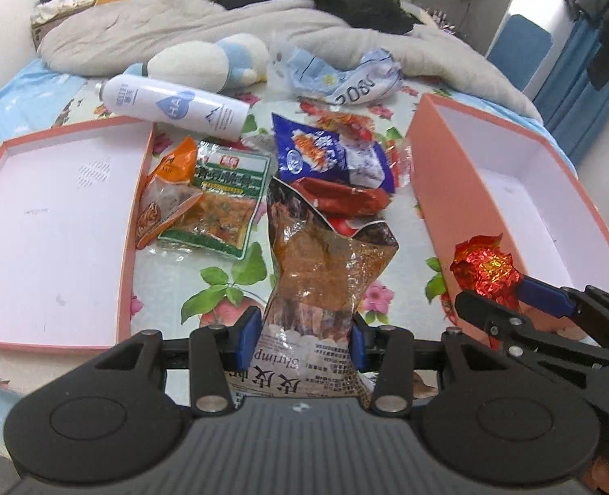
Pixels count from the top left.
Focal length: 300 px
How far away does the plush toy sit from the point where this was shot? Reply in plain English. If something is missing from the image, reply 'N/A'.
The distance between the lens and the plush toy is 14.5 in.

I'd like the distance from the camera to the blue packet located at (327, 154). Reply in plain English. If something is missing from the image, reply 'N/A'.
The estimated depth of the blue packet located at (327, 154) from the camera is 14.7 in.

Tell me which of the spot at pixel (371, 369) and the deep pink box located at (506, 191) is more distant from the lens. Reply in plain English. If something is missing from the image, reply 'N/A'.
Ranking the spot at pixel (371, 369) and the deep pink box located at (506, 191) by depth, the farther comes out as the deep pink box located at (506, 191).

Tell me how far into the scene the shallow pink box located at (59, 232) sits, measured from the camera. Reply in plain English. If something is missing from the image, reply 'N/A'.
The z-distance from the camera to the shallow pink box located at (59, 232) is 10.7 in.

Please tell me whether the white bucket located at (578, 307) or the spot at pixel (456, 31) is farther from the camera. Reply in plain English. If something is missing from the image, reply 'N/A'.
N/A

